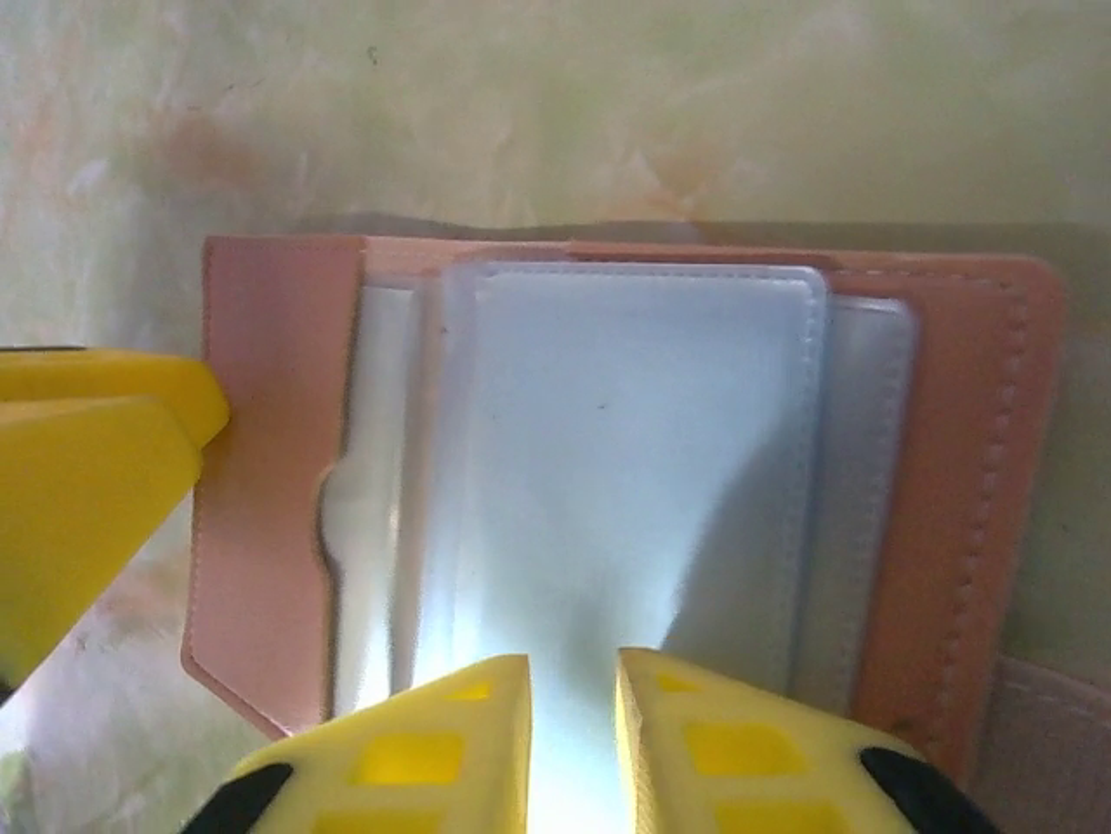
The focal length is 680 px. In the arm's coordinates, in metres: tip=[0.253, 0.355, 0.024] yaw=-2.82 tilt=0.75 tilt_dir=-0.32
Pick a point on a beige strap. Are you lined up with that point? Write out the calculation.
Beige strap: pixel (1044, 781)
Going straight down, the gripper lands at: (583, 677)
Gap right in the picture: about 0.052 m
Gap up in the picture: about -0.004 m
Picture right, in the arm's axes = (cos(yaw), sin(yaw)) = (cos(-2.82), sin(-2.82)) = (-0.949, -0.316)
Picture up, in the arm's axes = (-sin(yaw), cos(yaw)) = (0.316, -0.949)
Move = gap right * picture right + gap up * picture up = 0.052 * (-0.949, -0.316) + (-0.004) * (0.316, -0.949) = (-0.051, -0.013) m
Target = tip + move = (0.253, 0.355) + (-0.051, -0.013) = (0.202, 0.342) m
Length of the move = sqrt((-0.051)^2 + (-0.013)^2) = 0.053 m
Lined up (within 0.02 m)? 0.053 >= 0.02, so no
